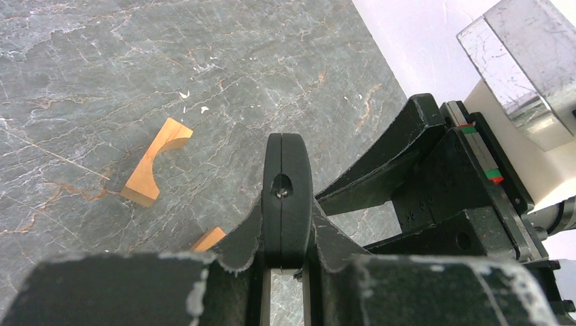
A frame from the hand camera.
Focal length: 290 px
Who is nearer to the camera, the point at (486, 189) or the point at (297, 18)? The point at (486, 189) is nearer.
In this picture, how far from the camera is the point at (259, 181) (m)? Around 0.328 m.
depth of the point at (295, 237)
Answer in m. Its depth is about 0.074 m.
